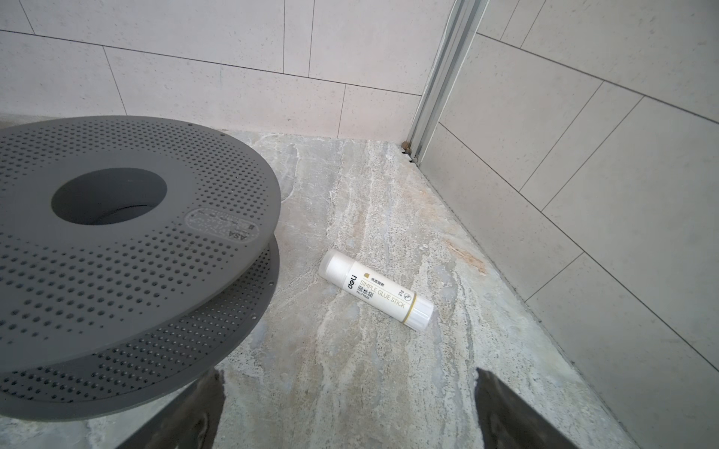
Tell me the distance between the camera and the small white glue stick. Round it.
20 centimeters
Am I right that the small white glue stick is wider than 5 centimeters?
No
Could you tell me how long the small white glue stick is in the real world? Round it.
10 centimeters
